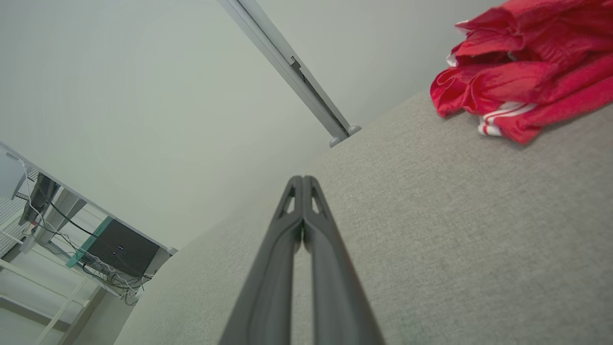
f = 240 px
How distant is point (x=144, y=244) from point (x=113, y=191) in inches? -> 54.8
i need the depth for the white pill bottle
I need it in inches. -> Not in frame.
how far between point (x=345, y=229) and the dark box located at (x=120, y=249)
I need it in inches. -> 91.0
